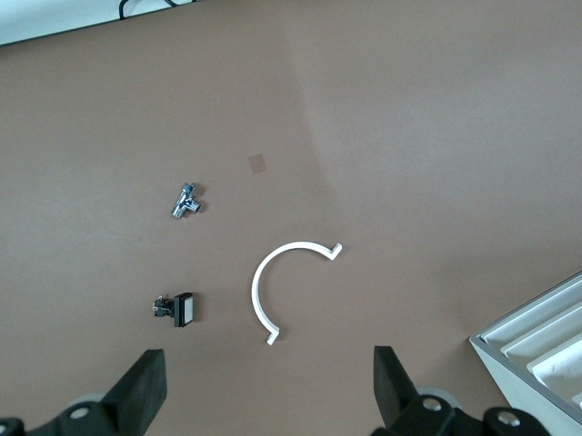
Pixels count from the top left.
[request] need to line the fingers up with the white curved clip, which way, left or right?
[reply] right
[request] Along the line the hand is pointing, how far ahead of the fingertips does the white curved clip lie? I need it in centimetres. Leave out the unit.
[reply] 40.5
